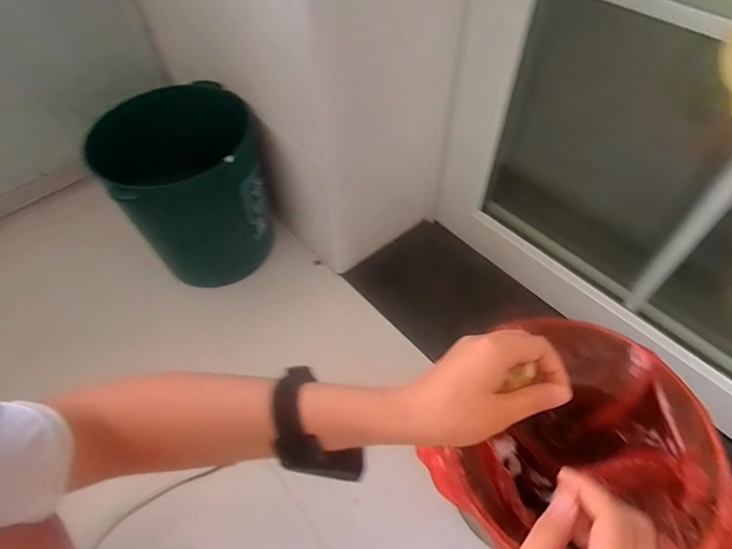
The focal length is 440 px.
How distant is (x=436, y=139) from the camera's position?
2.455ft

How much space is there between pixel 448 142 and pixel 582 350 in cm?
42.9

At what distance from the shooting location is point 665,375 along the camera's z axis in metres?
0.442

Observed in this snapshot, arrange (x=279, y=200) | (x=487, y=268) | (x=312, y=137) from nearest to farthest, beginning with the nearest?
(x=312, y=137) < (x=279, y=200) < (x=487, y=268)

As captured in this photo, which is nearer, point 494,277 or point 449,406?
point 449,406

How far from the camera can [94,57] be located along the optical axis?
827 millimetres

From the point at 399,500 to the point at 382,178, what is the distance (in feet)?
1.662

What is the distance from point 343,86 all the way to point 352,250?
11.73 inches

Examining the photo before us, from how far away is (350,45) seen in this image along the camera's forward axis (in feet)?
1.966

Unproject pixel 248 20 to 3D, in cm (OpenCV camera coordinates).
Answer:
(-22.2, -48.3, 84.2)

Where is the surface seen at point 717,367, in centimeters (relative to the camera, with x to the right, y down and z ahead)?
(49.9, 13.2, 62.9)

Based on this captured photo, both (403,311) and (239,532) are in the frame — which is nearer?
(239,532)

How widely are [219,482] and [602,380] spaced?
1.672ft

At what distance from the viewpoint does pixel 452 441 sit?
314 mm

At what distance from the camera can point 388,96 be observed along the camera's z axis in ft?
2.258

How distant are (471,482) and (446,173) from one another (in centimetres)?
54.6

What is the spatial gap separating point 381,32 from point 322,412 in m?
0.525

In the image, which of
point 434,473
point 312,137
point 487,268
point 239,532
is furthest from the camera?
point 487,268

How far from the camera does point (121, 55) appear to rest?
0.847 m

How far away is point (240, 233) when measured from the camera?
77.9 cm

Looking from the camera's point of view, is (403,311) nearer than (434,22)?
No

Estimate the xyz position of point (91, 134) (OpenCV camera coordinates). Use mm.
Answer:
(-466, -236, 751)

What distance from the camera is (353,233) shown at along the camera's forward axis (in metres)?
0.820
